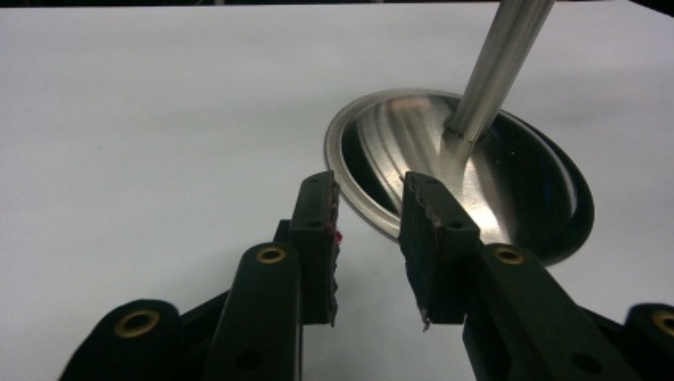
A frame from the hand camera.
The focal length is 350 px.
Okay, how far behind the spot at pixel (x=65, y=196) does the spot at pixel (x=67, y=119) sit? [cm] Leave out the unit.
3.6

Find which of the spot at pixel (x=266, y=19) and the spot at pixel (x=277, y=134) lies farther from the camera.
spot at pixel (x=266, y=19)

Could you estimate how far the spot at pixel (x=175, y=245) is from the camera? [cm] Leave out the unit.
13.8

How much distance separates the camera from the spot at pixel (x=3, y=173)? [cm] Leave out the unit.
15.4

